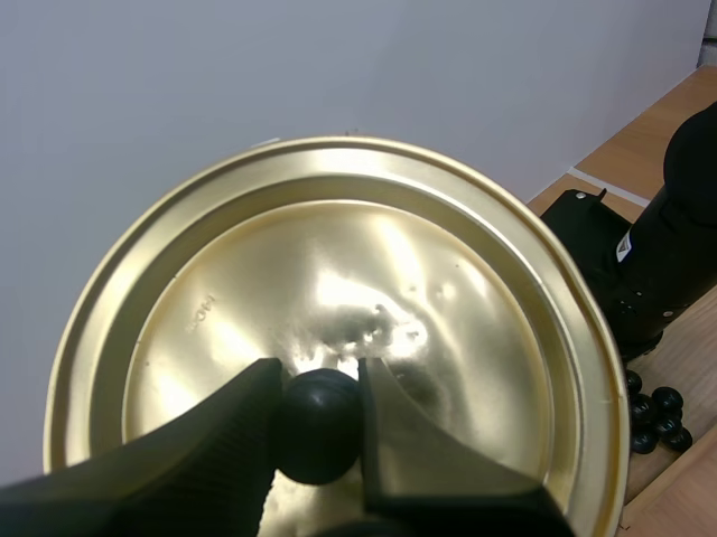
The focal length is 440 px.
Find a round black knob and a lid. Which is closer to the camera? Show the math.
Round black knob: pixel (317, 420), depth ≈ 11.0 cm
Lid: pixel (315, 252), depth ≈ 14.8 cm
Depths: 11.0 < 14.8
Closer to the camera: round black knob
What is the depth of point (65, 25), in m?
0.243
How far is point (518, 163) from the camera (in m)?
0.527
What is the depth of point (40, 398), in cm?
35.6
